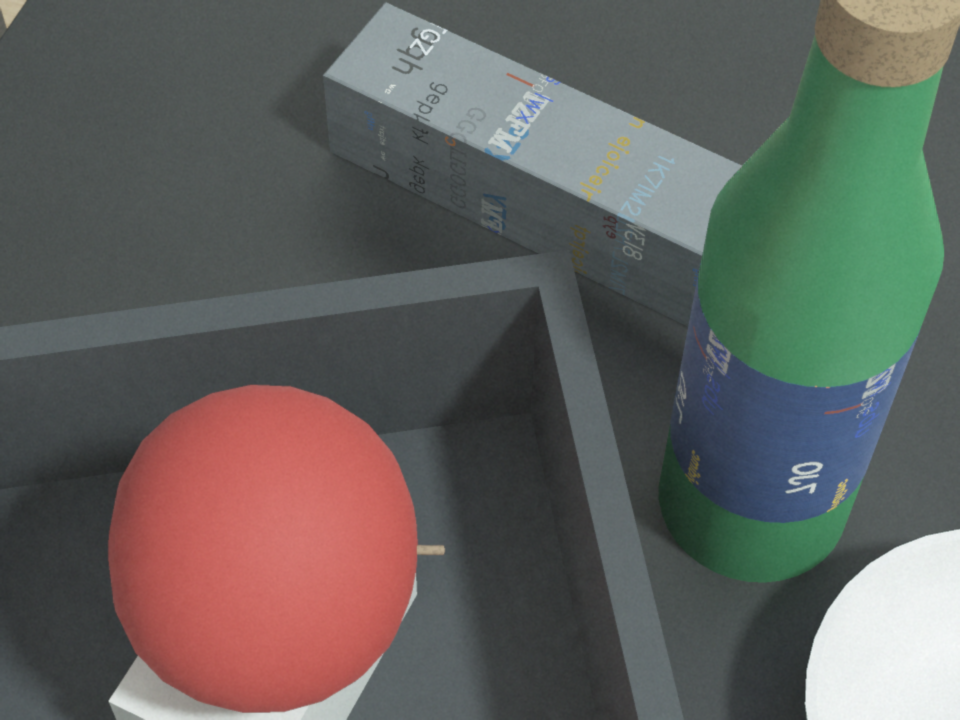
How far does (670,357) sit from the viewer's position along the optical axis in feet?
2.02

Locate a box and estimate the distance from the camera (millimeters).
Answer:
(526, 157), 606 millimeters

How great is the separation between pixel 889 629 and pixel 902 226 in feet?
0.52

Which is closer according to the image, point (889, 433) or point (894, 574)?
point (894, 574)

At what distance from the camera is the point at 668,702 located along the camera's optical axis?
1.542ft

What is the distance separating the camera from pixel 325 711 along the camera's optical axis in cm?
51.6

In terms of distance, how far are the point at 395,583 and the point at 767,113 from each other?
0.949 feet

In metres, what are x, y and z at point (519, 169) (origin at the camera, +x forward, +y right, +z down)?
(0.604, 0.013, -0.062)

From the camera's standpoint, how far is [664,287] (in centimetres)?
61.1

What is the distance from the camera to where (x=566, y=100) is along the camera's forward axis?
0.62 m

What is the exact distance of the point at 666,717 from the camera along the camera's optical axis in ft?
1.53

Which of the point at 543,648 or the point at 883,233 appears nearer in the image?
the point at 883,233

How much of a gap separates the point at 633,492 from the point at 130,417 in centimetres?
15.9

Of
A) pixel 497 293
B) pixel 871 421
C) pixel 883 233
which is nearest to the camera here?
pixel 883 233

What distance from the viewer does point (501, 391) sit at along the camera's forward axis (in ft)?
1.92

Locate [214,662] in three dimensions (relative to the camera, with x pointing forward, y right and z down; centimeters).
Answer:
(44.2, -6.3, 7.2)

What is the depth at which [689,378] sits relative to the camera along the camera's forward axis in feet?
1.69

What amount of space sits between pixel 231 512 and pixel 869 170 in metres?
0.17
